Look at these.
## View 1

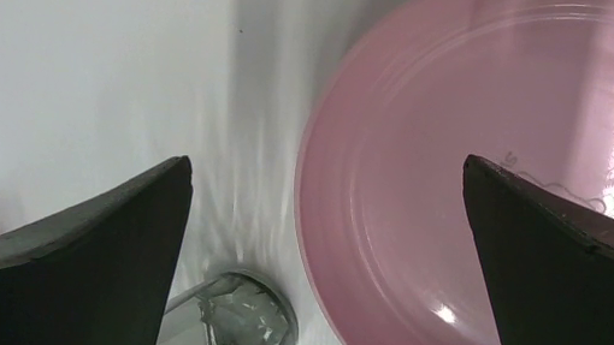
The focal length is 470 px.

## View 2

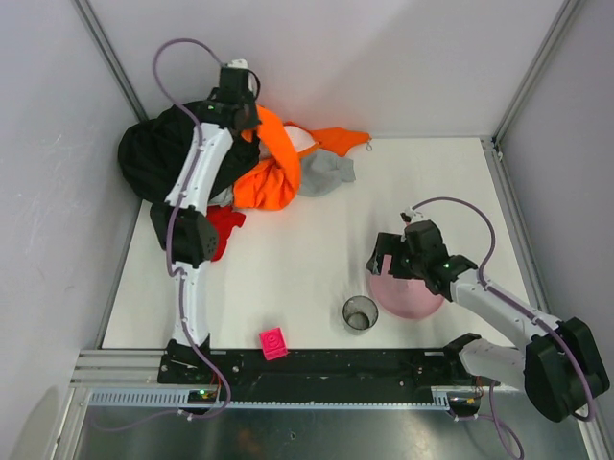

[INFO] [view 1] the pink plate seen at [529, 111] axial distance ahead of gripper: 3 centimetres.
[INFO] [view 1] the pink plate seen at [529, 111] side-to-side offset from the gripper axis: 8 centimetres right.
